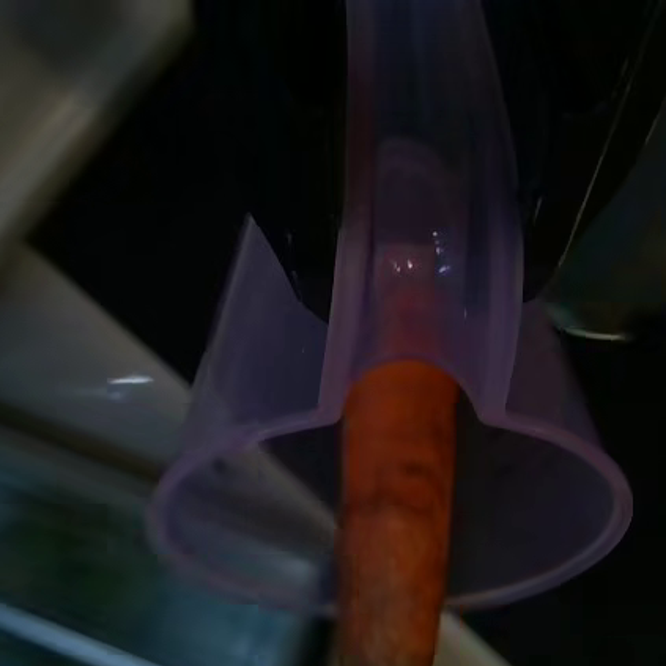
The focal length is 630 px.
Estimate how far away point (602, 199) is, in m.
0.072
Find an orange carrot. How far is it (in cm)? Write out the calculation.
Location: (389, 534)
Edges: (337, 555), (447, 560)
Span in pixels = sqrt((447 - 337)^2 + (560 - 555)^2) = 110 px
Real span ≈ 1.7 cm
Distance = focal length * real span / span in pixels = 630 * 1.7 / 110 = 9.7 cm
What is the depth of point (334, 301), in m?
0.080
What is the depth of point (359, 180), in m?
0.080
